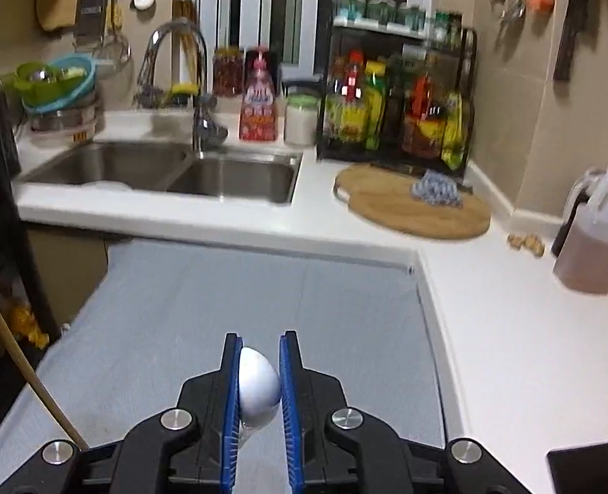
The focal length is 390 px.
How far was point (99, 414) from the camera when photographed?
360 millimetres

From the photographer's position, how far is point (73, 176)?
0.97 m

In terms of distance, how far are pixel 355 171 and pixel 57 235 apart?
0.68m

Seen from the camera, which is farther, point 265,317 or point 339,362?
point 265,317

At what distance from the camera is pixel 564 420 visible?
34.4cm

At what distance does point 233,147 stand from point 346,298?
2.155ft

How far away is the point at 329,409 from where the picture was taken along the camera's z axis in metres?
0.09

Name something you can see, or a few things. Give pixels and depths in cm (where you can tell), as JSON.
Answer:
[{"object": "double sink", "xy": [166, 167]}, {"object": "oil jug", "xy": [595, 230]}, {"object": "round wooden board", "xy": [418, 205], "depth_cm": 76.3}, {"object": "white spoon", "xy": [258, 385], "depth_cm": 10.9}, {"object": "grey mat", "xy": [260, 293], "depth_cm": 57.4}]

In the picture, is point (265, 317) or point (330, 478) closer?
point (330, 478)

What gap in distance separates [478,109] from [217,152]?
0.72 metres

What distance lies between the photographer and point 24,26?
877mm

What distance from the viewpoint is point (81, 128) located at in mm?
1002

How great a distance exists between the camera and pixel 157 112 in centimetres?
112.1

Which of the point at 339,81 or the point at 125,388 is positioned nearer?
the point at 125,388

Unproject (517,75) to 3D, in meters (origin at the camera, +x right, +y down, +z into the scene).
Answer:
(0.469, -0.364, 0.681)

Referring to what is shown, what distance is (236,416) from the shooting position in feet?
0.28

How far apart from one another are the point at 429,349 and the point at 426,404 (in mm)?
95

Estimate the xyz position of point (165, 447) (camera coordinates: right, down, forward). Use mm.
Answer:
(-27, 41, 67)
